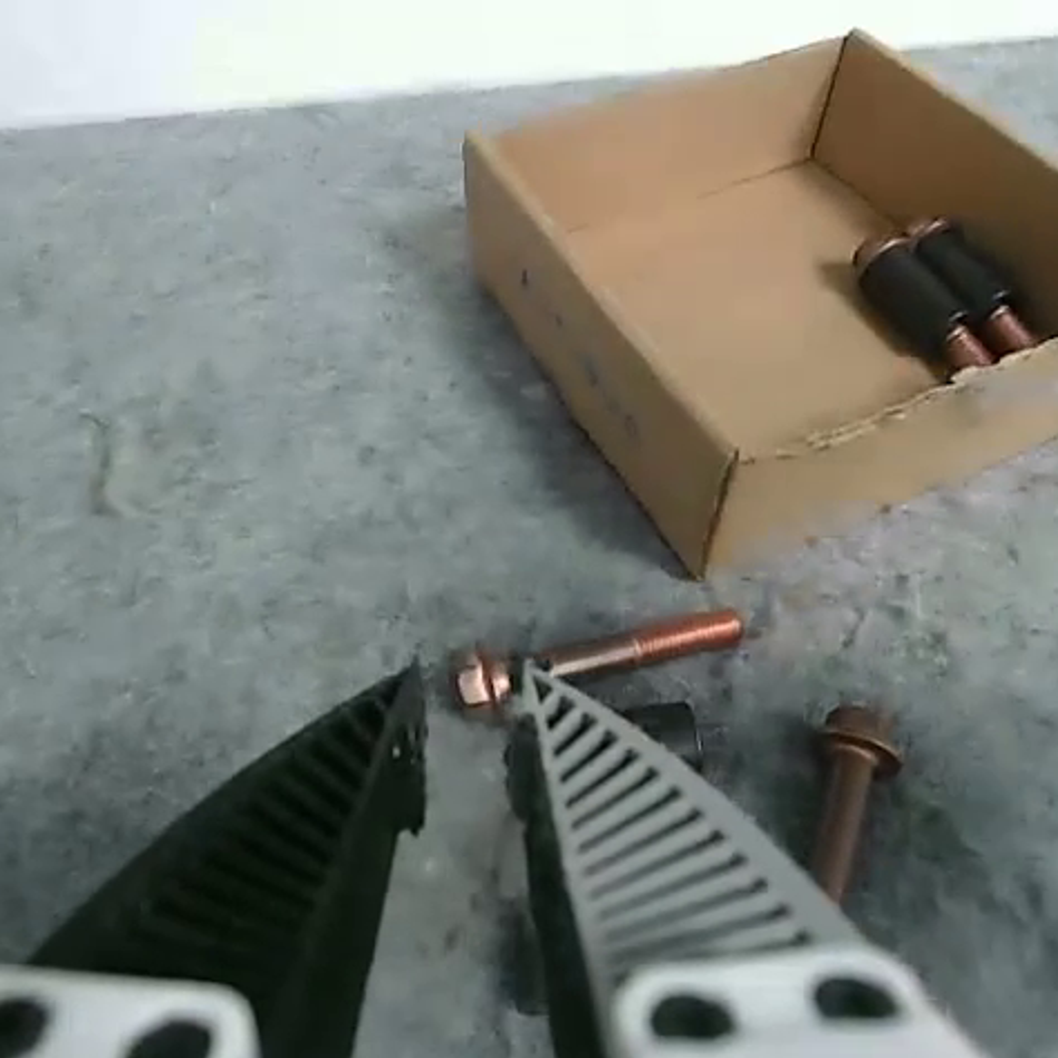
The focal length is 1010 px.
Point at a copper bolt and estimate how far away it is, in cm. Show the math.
Pixel: (855, 735)
Edge pixels: (851, 870), (865, 708)
Size in the image = sqrt((865 - 851)^2 + (870 - 708)^2) = 163 px
True size ≈ 3.6 cm
Depth = focal length * true size / size in the image = 1010 * 3.6 / 163 = 22.3 cm
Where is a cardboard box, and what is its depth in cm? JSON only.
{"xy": [668, 228], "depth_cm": 35.5}
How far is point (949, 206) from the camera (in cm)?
33.4
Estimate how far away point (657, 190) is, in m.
0.355
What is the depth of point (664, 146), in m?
0.340
